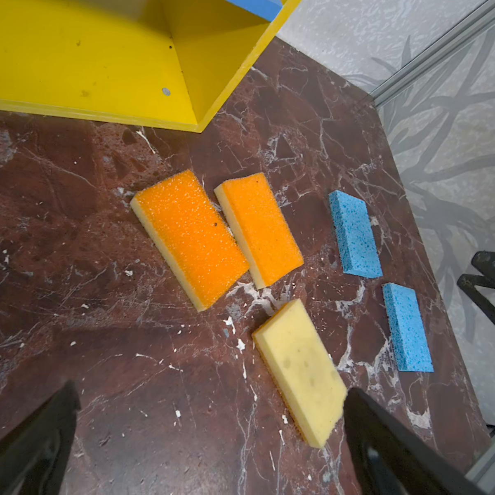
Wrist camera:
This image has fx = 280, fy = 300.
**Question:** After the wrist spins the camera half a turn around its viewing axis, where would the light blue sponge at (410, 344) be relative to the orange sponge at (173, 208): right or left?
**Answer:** left

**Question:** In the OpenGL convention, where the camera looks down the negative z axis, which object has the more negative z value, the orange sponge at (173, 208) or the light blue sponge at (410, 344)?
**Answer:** the light blue sponge

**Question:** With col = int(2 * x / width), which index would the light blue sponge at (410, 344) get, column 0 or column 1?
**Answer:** column 1

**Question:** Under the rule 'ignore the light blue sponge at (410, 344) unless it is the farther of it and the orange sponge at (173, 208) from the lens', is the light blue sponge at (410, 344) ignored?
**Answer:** no

